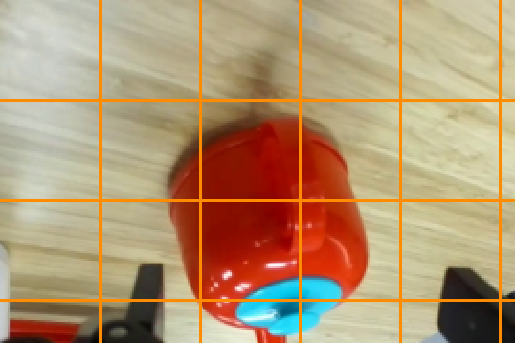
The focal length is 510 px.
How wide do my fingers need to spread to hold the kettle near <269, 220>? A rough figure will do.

10 cm.

